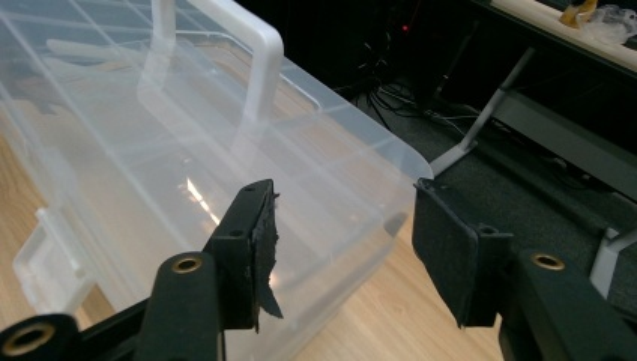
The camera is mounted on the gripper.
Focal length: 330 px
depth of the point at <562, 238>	1.42 m
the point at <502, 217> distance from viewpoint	1.43 m
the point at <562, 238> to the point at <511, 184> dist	0.32 m
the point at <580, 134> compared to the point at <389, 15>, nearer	the point at <580, 134>
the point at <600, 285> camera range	1.24 m
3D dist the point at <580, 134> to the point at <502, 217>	0.45 m
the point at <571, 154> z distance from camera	1.38 m
